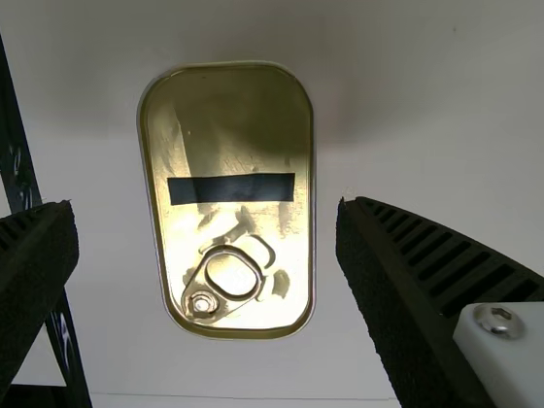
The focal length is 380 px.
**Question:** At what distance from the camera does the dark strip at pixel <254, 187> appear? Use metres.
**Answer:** about 0.130 m

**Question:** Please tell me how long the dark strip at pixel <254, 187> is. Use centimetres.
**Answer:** about 4.3 cm

